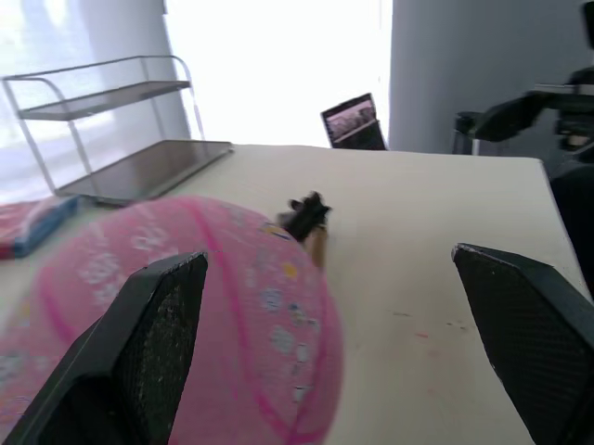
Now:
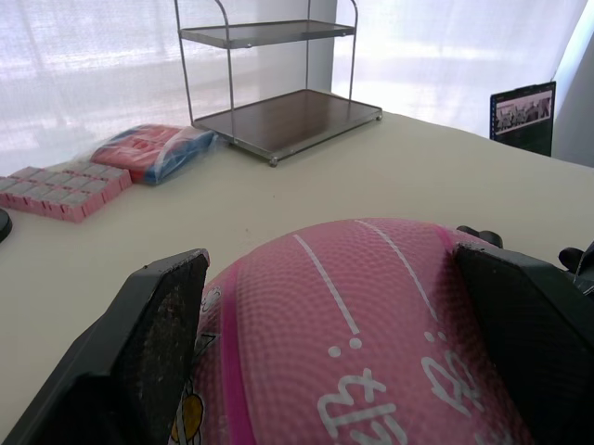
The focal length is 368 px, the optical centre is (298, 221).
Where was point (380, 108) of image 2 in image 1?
[228, 142]
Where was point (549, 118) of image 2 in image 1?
[375, 120]
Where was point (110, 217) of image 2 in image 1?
out of view
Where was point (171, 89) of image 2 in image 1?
[25, 168]
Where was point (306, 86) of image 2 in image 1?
[163, 138]
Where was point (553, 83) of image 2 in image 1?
[368, 94]
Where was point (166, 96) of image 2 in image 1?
[22, 175]
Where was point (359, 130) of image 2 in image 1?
[216, 164]
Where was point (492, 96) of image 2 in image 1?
[322, 113]
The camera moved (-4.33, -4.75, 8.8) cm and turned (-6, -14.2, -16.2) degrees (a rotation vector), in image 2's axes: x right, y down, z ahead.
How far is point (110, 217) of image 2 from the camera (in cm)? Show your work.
In image 1: out of view, so can't triangulate
Depth ≈ 40.2 cm
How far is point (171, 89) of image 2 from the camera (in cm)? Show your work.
In image 1: (25, 168)
Lens distortion: small
With the camera's turn undone = (25, 168) rotated by (6, 14.2, 16.2) degrees = (167, 82)
Parallax in y = 82 - 89 = -7 px, too small to triangulate
Depth ≈ 71.3 cm
